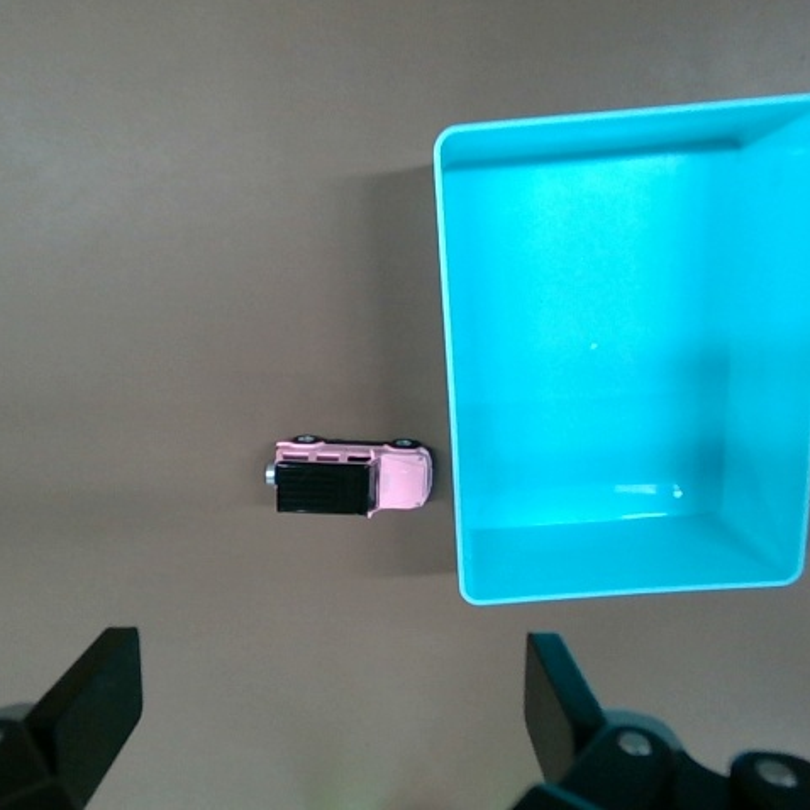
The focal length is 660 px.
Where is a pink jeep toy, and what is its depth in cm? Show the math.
Location: (319, 475)
Opposite edges: (266, 471), (430, 479)
Size in pixels = √((430 − 266)² + (479 − 471)²) = 164 px
Real size ≈ 13.0 cm
Depth = focal length × real size / size in pixels = 660 × 13.0 / 164 = 52.3 cm
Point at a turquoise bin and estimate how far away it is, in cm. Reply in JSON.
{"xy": [636, 255], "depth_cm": 49.7}
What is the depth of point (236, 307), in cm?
51.7
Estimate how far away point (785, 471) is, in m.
0.447
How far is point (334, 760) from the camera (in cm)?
62.9
